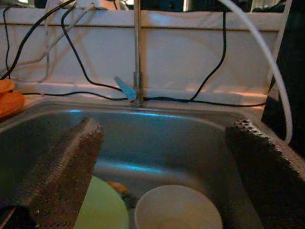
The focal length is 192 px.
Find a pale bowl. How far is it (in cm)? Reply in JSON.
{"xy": [177, 209], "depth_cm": 39.3}
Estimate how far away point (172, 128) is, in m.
0.47
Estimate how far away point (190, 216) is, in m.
0.38
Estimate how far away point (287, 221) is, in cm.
6.1
